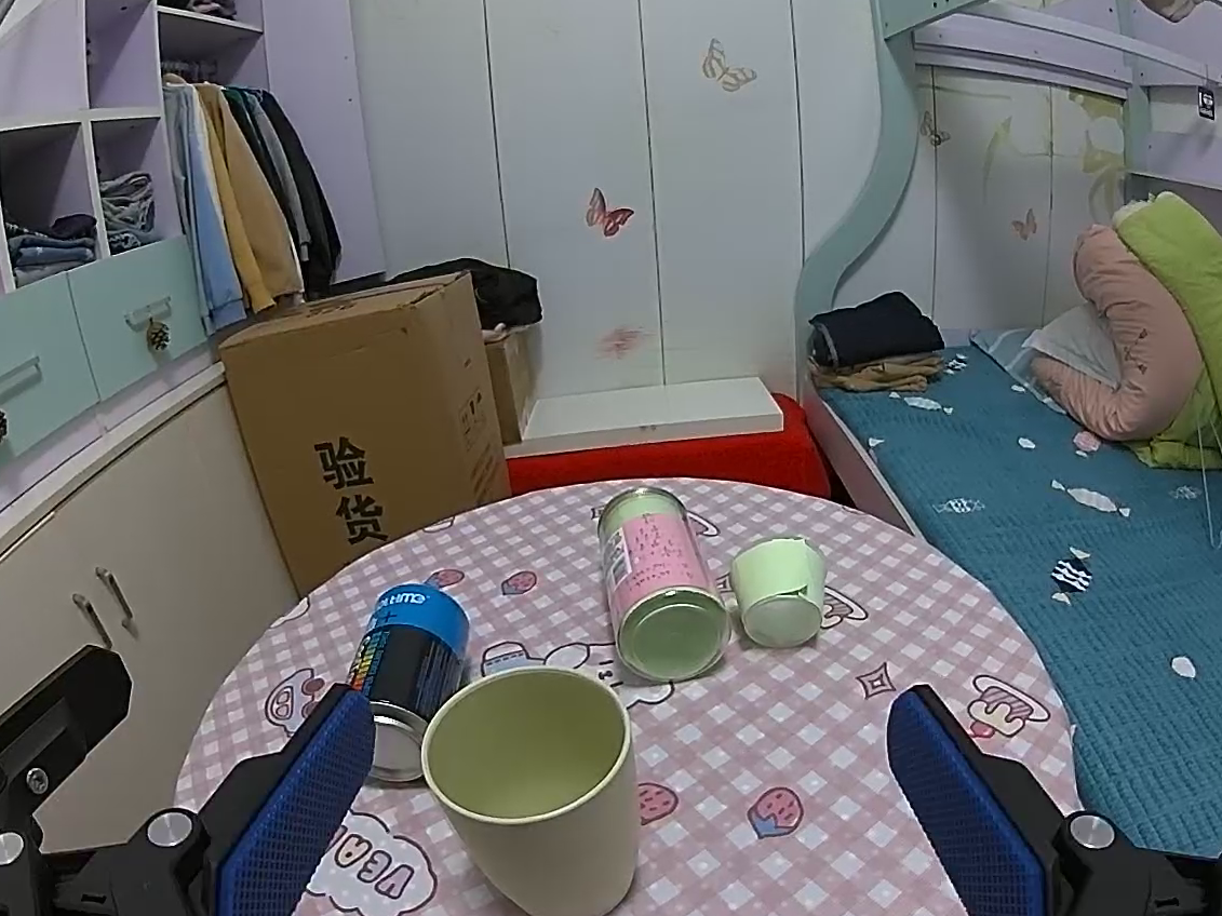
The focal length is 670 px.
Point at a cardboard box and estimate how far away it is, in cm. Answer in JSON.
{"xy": [507, 348], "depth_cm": 150.4}
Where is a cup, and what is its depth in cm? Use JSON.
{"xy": [531, 763], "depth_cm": 28.5}
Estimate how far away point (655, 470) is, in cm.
154.5
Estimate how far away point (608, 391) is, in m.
1.85
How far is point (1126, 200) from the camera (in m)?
1.51
